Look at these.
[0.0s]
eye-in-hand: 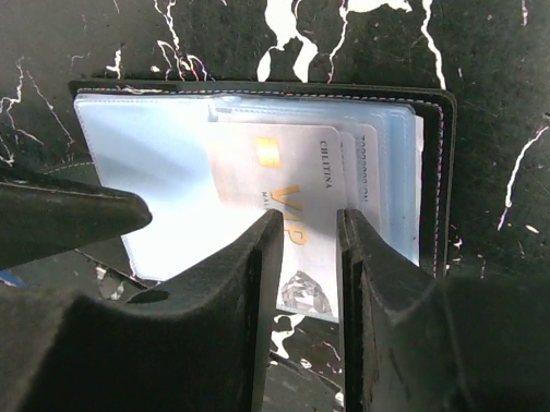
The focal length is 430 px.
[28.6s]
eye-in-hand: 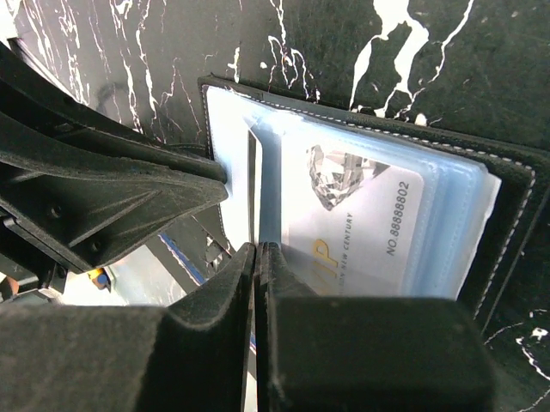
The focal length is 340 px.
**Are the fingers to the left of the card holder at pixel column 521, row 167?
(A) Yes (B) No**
A

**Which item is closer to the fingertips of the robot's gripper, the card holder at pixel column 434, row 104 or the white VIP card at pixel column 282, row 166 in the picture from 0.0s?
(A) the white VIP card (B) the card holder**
A

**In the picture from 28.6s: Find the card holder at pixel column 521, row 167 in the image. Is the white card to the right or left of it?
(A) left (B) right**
A

